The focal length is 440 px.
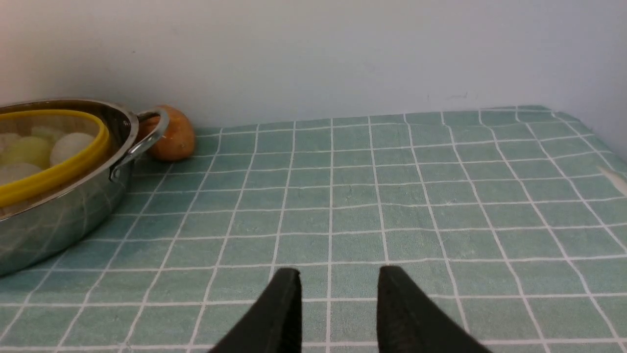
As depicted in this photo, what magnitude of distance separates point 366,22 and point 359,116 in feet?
0.400

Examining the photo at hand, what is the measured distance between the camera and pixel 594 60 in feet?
1.783

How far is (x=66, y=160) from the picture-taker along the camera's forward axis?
0.405 m

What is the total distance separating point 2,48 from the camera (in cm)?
54.9

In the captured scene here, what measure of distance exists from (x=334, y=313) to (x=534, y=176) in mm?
265

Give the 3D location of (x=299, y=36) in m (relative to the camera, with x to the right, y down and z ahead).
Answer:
(-0.029, -0.178, 0.532)

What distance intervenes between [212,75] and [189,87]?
3.6cm

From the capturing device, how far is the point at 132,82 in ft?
1.869

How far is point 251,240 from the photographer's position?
1.314 feet

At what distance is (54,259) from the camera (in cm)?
39.6

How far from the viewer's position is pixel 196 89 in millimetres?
573

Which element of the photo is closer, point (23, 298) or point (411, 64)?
point (23, 298)

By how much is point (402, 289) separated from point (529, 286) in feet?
0.889

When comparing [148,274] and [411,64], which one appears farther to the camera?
[411,64]

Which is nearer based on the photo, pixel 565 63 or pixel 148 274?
pixel 148 274

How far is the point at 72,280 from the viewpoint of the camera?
0.372 metres

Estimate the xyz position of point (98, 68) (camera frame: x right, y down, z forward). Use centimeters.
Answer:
(-28.1, -14.6, 56.0)

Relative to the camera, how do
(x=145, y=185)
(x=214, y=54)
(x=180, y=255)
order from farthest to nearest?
(x=214, y=54)
(x=145, y=185)
(x=180, y=255)

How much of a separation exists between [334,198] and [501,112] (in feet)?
0.916

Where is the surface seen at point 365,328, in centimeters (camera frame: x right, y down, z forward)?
(2.9, 10.0, 30.8)

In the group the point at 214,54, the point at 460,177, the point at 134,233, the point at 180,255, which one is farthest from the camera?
the point at 214,54

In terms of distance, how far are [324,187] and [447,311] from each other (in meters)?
0.195

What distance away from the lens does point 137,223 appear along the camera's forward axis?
0.435 meters
